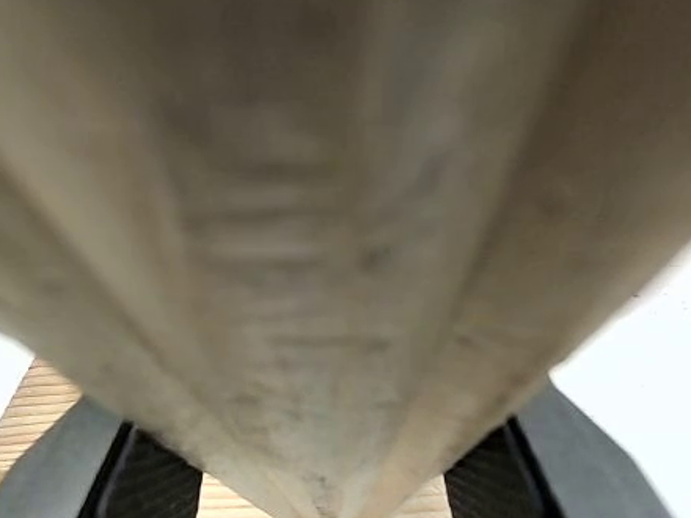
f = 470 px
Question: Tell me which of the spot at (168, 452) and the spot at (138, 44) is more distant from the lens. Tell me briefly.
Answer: The spot at (168, 452) is the farther one.

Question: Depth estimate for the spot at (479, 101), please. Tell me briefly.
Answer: That's 0.035 m.

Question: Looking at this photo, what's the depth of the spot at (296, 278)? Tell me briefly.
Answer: Maybe 0.044 m.

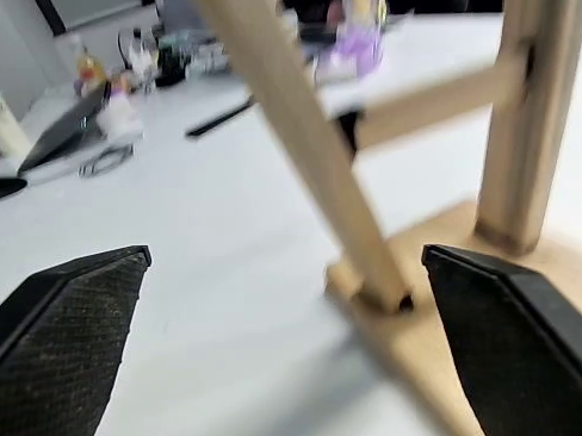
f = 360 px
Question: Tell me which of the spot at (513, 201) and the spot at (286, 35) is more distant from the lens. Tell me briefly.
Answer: The spot at (513, 201) is the farther one.

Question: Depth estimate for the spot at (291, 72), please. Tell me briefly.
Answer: That's 0.132 m.

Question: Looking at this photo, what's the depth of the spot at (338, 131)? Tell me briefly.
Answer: Maybe 0.152 m.

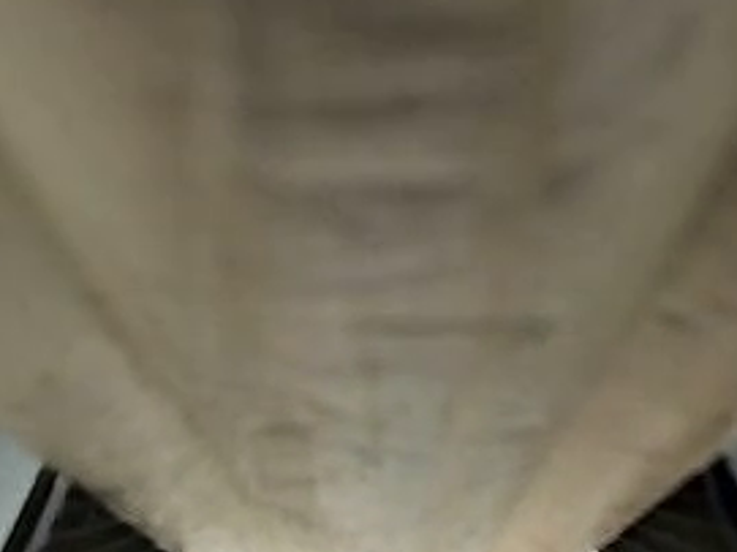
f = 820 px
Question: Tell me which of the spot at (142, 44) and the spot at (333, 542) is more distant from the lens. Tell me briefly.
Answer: The spot at (333, 542) is the farther one.

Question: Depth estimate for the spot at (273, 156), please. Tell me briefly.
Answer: That's 0.040 m.

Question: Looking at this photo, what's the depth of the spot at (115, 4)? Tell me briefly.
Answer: Maybe 0.034 m.

